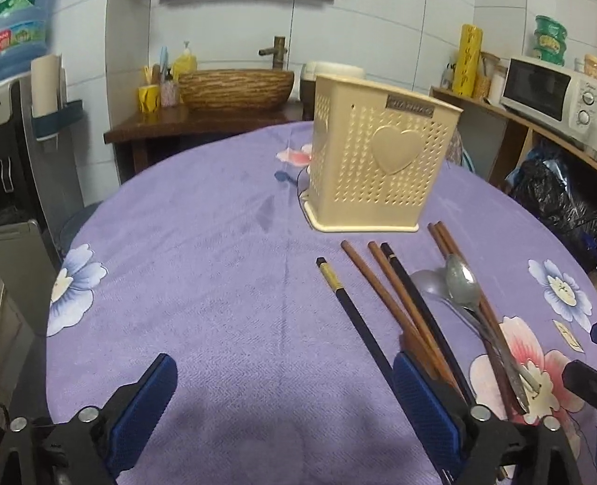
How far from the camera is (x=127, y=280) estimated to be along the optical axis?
0.687 ft

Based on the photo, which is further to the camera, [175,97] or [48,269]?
[175,97]

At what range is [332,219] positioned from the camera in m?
0.29

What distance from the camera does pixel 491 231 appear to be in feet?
1.19

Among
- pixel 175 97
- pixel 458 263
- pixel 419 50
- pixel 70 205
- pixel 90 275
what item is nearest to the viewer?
pixel 90 275

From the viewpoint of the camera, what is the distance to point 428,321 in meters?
0.21

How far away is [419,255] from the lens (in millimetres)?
285

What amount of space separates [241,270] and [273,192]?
0.15 m

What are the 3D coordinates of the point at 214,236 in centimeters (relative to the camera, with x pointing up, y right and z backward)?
(0.6, -8.0, -26.9)

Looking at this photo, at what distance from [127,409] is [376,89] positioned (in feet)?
0.86

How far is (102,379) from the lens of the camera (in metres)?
0.14

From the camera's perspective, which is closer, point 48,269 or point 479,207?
point 479,207

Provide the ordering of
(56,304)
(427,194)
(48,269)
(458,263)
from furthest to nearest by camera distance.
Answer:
(48,269)
(427,194)
(458,263)
(56,304)

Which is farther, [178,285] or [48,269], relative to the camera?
[48,269]

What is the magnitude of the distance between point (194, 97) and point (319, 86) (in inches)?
26.38

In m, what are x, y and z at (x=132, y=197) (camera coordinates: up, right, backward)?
(0.063, -0.212, -0.324)

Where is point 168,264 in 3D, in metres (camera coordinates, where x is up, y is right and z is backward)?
(-0.017, -0.112, -0.231)

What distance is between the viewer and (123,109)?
0.78 m

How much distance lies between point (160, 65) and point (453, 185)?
113.6cm

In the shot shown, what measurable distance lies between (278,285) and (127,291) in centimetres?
12.5

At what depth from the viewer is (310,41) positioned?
3.293ft

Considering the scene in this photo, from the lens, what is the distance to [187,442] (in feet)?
0.39

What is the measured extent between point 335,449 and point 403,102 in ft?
0.88
